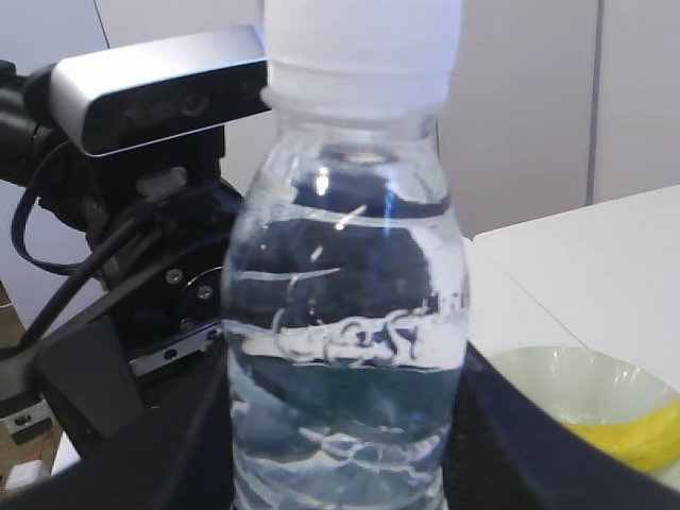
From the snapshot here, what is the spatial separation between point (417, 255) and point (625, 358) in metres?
0.616

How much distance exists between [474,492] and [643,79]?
4.747 ft

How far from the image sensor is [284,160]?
8.9 centimetres

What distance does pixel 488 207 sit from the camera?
5.105 ft

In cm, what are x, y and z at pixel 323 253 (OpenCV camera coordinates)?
(-0.3, 0.3, 8.5)

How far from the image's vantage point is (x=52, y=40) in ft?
3.687

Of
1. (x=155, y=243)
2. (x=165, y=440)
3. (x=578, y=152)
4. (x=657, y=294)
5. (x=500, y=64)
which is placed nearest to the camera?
(x=165, y=440)

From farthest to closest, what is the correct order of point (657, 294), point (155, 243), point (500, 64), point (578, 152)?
point (578, 152) → point (500, 64) → point (657, 294) → point (155, 243)

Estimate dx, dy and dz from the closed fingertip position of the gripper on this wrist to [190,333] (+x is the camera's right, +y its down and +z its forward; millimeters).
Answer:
(-59, 14, 87)

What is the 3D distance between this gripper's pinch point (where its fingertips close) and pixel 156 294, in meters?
0.110

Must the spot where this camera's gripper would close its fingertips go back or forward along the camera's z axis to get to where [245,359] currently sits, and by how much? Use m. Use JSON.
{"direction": "back", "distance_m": 0.030}

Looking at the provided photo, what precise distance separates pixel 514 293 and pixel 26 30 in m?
1.107

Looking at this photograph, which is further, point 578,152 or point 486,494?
point 578,152

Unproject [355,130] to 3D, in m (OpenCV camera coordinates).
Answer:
(0.002, -0.017, 0.083)

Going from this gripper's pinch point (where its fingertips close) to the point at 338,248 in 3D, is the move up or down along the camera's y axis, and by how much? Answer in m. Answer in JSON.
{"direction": "up", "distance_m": 0.023}

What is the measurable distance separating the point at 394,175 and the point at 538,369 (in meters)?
0.518

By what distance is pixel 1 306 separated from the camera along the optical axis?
2.130 metres

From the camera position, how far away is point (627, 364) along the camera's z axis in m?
0.512

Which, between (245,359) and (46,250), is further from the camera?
(46,250)

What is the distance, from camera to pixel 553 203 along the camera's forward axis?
156.7 cm

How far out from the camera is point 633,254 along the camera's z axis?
792mm

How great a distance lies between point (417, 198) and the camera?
88mm

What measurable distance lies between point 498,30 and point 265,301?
1.420 meters

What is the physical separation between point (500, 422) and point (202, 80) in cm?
14.1

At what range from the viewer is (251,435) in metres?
0.093

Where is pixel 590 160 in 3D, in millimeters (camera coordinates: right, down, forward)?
(718, -214, 1522)

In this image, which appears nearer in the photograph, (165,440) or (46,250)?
(165,440)
